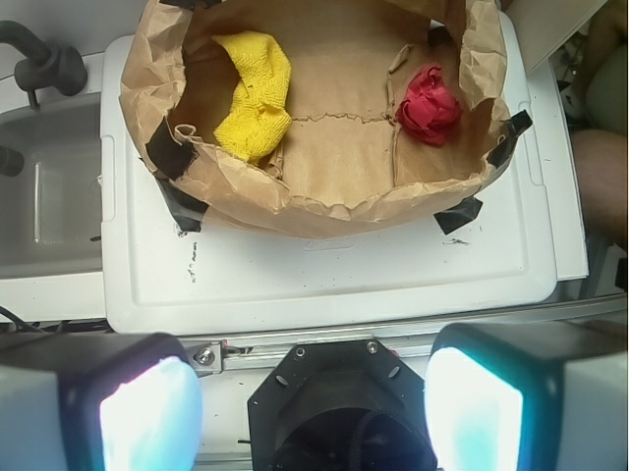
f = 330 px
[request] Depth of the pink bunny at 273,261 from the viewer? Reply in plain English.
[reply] I can't see the pink bunny here.
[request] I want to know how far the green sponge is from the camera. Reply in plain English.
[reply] I don't see the green sponge anywhere in the frame.
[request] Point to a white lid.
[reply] 324,276
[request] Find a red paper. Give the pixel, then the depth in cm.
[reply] 429,103, 25.0 centimetres
